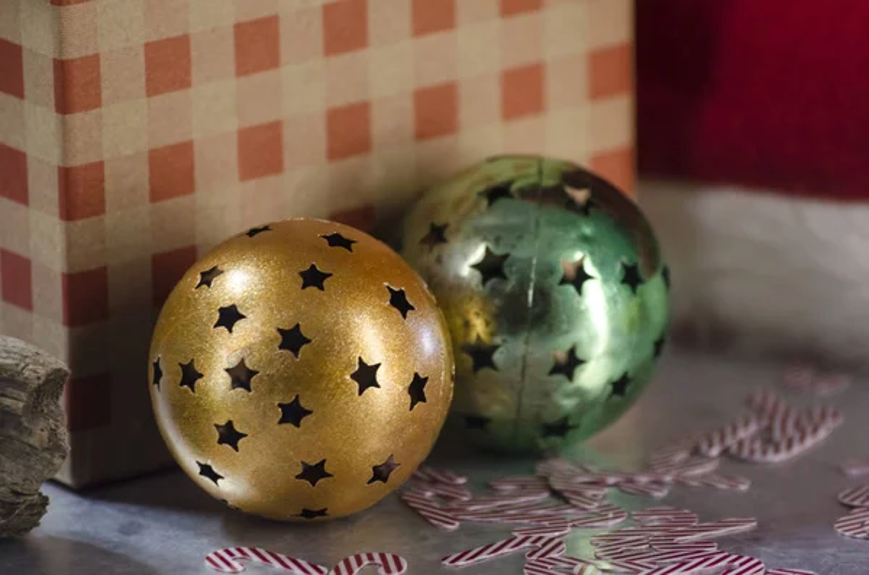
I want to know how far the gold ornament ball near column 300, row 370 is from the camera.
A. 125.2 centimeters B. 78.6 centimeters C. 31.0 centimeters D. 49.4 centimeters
D
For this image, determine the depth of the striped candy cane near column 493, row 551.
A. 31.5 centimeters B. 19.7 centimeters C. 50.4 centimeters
C
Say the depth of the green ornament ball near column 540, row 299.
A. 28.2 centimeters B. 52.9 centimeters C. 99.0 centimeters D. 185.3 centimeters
B
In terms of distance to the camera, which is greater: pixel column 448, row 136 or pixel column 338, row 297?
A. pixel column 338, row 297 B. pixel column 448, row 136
B
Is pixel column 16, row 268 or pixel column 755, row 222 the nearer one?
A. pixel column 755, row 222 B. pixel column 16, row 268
B
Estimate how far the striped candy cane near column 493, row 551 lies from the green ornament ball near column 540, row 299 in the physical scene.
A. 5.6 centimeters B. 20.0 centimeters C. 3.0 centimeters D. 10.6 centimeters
A
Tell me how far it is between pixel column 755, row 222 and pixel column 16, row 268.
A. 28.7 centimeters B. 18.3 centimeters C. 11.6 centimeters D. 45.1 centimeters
B
